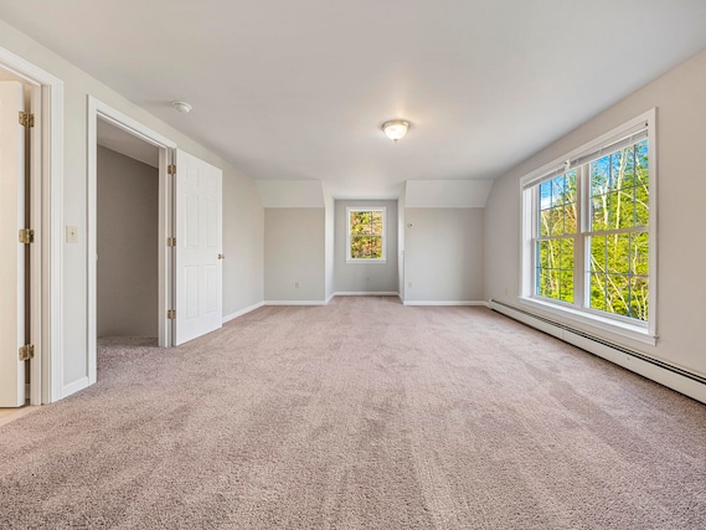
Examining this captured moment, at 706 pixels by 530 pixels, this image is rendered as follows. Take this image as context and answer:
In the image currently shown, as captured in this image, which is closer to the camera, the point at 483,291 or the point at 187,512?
the point at 187,512

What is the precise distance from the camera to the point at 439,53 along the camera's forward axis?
2.01 meters

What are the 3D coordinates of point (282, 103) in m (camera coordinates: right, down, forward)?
(-0.59, -1.37, 2.77)

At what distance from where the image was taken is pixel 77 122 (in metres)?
2.29

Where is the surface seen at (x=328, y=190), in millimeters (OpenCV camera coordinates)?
(-457, -1441, 6262)

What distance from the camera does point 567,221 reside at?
3556 millimetres

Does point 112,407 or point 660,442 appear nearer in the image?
point 660,442

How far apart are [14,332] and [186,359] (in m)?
1.13

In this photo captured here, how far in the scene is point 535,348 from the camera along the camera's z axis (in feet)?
10.2

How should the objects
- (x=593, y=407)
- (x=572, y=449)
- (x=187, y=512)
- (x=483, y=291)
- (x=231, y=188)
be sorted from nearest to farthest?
(x=187, y=512) < (x=572, y=449) < (x=593, y=407) < (x=231, y=188) < (x=483, y=291)

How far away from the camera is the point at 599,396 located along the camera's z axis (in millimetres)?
1994

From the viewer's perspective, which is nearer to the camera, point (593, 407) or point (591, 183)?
point (593, 407)

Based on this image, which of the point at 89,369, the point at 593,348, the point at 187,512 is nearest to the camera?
the point at 187,512

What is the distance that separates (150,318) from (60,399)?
1871mm

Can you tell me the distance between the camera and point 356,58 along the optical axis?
82.6 inches

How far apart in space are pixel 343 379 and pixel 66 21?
106 inches

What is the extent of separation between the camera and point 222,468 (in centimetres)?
137

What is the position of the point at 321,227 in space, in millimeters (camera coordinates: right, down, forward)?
(-577, -723, 6268)

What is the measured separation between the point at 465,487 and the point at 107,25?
2.91 m

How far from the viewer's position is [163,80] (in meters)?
2.45

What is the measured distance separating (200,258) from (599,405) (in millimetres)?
3795

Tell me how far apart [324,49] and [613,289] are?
10.3 ft

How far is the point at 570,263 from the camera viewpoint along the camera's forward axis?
3.53 metres
